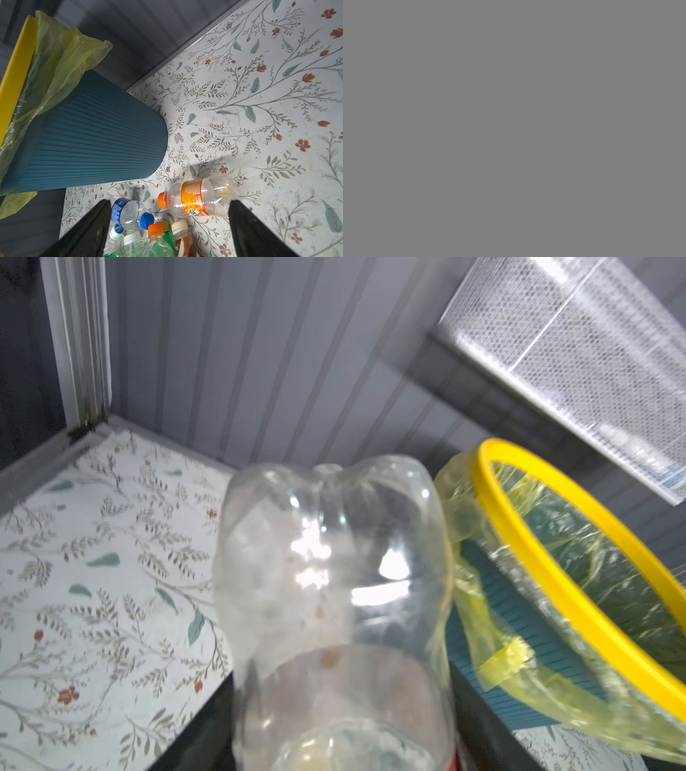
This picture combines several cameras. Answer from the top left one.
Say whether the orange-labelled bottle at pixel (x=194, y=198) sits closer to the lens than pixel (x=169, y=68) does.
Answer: yes
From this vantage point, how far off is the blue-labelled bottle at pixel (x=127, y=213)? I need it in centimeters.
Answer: 34.9 cm
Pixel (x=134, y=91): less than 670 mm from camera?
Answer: yes
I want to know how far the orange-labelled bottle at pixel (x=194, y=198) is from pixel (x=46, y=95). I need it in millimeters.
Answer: 246 mm
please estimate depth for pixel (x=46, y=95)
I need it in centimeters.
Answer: 15.8 cm
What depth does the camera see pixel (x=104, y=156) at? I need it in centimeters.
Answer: 24.7 cm
